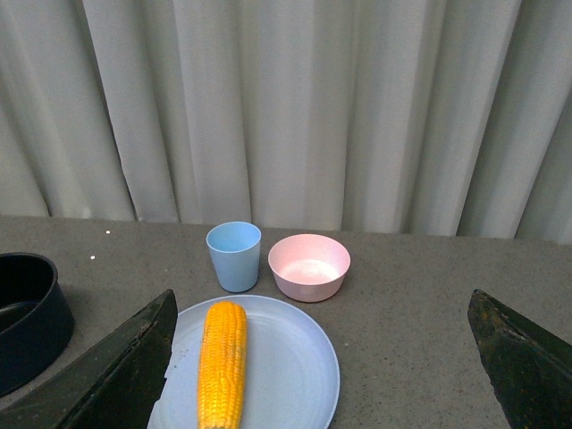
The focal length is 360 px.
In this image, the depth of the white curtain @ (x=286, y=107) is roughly 0.56 m.
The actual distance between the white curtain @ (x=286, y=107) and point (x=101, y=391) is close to 0.54 m.
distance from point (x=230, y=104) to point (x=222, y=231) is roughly 0.20 m
